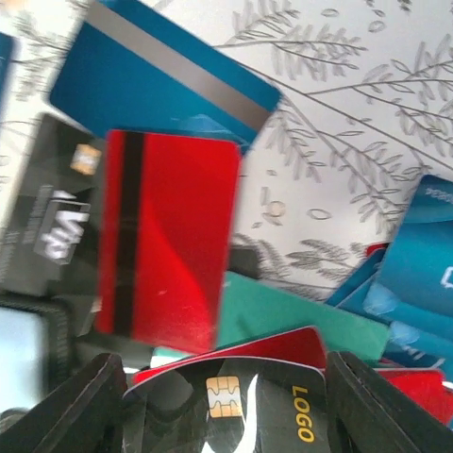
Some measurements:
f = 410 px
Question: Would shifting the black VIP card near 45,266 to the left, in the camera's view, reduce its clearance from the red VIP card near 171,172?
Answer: no

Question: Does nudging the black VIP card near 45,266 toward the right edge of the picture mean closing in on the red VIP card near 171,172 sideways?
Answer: yes

